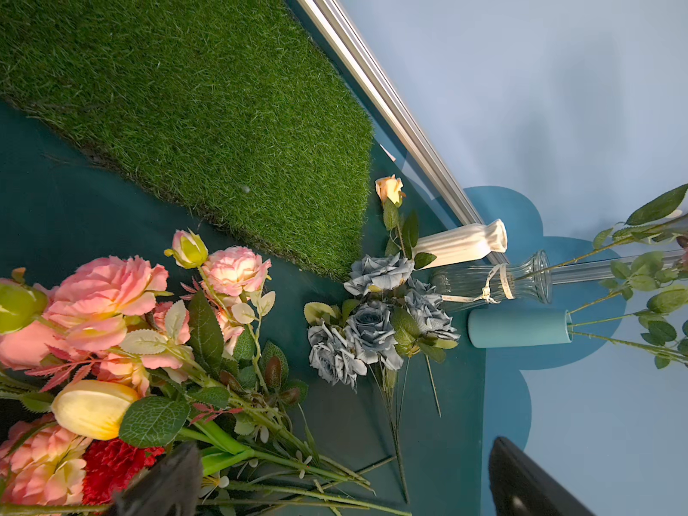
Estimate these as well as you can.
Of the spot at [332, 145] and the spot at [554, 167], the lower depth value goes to the spot at [332, 145].
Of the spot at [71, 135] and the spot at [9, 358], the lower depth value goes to the spot at [9, 358].
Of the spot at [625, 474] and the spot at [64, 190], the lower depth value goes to the spot at [64, 190].
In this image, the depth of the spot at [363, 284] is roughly 39 cm.
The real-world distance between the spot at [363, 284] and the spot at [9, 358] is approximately 32 cm.
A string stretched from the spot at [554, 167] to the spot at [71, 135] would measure 70 cm.
